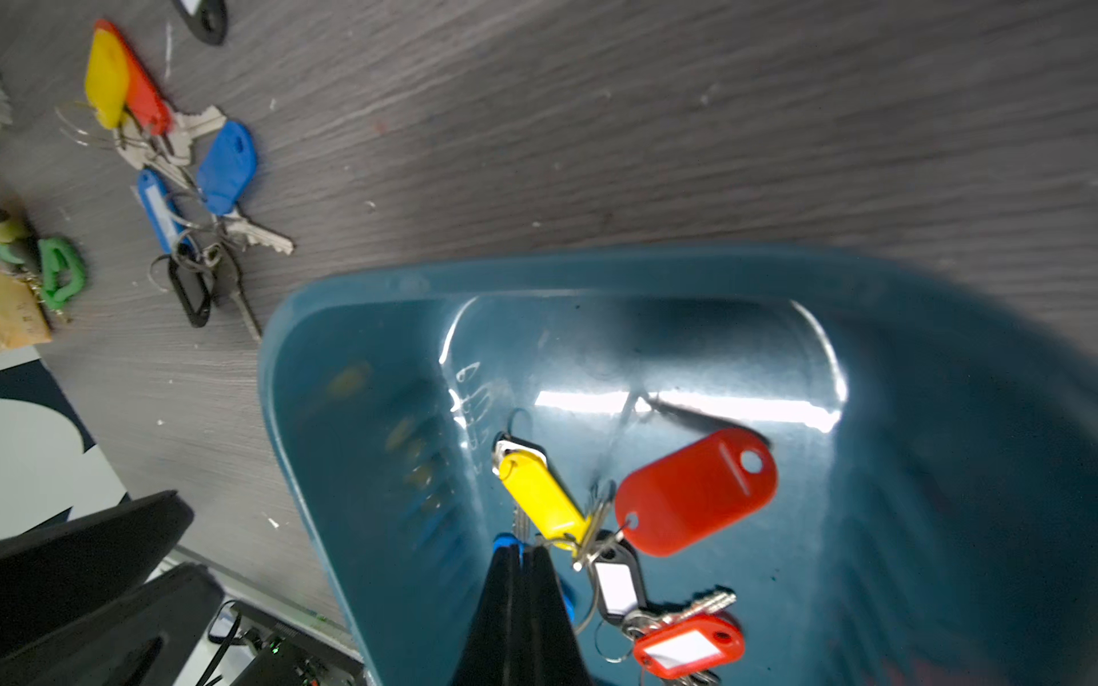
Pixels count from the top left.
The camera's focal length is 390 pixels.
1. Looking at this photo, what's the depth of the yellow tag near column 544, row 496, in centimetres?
16.1 centimetres.
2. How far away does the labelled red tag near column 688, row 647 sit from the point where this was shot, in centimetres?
16.2 centimetres.
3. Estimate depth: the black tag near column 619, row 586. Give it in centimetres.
16.8 centimetres.
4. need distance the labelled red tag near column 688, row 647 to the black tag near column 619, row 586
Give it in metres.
0.035 metres.
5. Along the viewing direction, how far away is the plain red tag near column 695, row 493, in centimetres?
12.3 centimetres.
